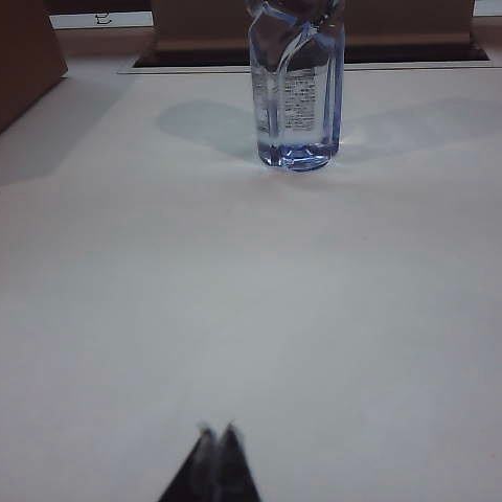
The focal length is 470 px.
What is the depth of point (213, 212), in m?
0.317
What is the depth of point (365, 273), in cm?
26.6
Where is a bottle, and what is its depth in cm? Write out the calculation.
Pixel: (296, 36)
Endpoints: (253, 86), (341, 84)
Apparent size = sqrt((341 - 253)**2 + (86 - 84)**2) = 88 px
True size ~ 5.9 cm
Depth = focal length * true size / apparent size = 470 * 5.9 / 88 = 31.5 cm
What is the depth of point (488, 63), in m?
0.475
